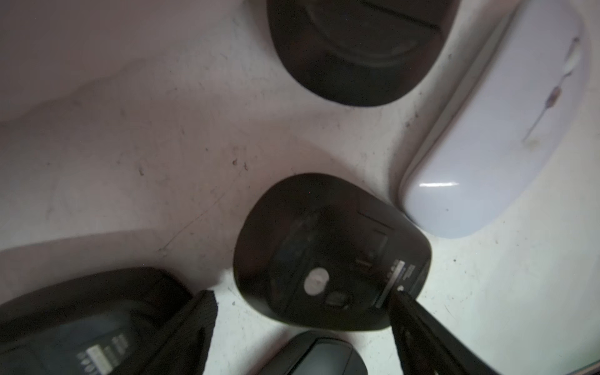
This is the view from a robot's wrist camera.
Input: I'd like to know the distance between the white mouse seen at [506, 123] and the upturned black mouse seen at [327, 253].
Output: around 3.6 inches
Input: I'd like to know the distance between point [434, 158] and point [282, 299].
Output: around 3.4 inches
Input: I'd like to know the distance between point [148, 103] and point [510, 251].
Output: around 8.6 inches
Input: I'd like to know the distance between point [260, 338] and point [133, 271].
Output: around 2.9 inches
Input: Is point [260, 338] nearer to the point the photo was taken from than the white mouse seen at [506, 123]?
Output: no
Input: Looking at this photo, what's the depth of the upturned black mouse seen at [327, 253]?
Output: around 3.0 inches
